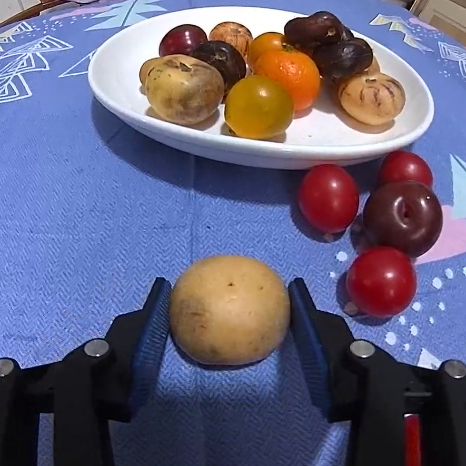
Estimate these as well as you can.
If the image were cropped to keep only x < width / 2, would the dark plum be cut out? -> yes
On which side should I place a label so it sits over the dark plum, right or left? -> right
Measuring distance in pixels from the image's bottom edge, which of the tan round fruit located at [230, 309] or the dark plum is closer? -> the tan round fruit
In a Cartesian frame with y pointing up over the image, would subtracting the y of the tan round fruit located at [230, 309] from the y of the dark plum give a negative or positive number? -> positive
